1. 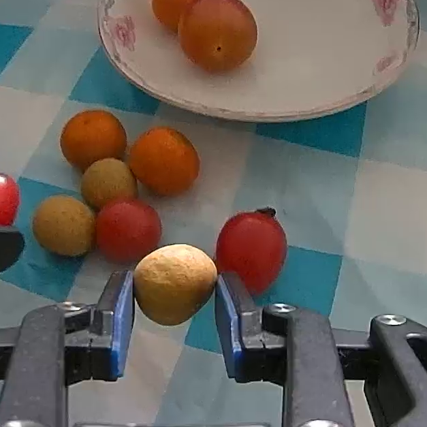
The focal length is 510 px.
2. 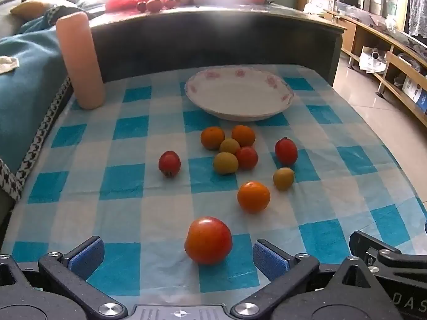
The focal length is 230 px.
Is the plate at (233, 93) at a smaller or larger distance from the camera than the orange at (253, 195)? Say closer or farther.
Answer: farther
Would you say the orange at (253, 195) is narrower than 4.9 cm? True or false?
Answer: true
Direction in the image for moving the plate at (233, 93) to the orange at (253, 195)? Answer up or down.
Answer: down
